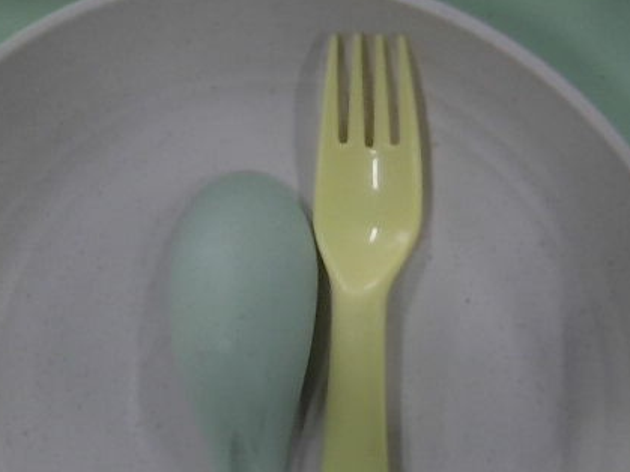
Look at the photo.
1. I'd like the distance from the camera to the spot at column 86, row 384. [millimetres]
178 mm
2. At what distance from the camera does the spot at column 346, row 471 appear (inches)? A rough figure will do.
6 in
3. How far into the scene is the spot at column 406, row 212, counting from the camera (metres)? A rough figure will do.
0.16 m
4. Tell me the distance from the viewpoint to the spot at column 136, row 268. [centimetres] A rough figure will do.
17 cm
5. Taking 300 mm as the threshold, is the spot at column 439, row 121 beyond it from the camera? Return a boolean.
false
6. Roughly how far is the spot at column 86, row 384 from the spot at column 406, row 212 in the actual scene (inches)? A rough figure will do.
4 in
